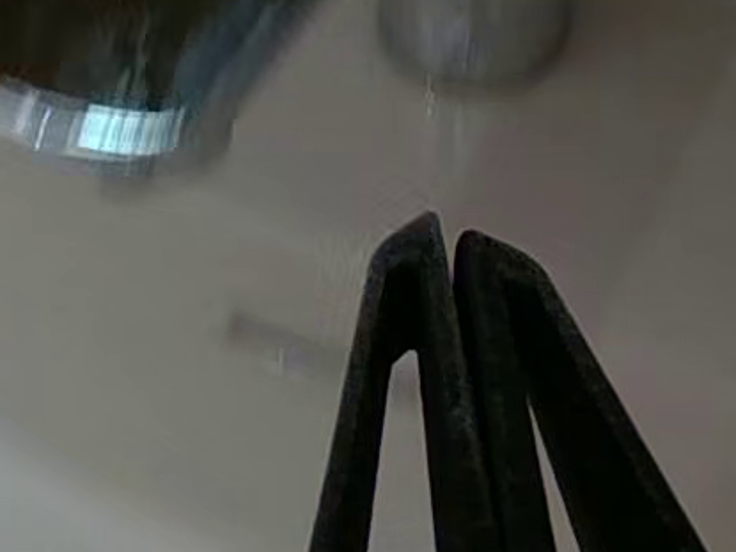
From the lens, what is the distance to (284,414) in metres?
0.275

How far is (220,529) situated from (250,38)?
18.9cm

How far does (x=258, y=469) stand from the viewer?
11.48 inches

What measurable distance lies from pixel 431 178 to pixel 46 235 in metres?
0.091

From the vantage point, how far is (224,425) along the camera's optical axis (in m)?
0.285

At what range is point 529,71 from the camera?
0.897ft

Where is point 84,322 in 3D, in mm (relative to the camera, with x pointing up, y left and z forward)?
(-12, 70, 283)

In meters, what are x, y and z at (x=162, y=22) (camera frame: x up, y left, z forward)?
(0.034, 0.027, 0.152)

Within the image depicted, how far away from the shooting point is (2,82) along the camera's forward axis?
154 mm

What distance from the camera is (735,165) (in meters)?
0.259

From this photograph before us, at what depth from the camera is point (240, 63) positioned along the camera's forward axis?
15.4cm

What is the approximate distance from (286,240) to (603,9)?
10.3 centimetres

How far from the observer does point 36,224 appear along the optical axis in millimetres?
269

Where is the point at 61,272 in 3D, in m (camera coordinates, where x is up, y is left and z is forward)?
(0.001, 0.074, 0.275)

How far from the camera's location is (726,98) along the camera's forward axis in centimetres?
27.0

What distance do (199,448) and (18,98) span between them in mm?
157
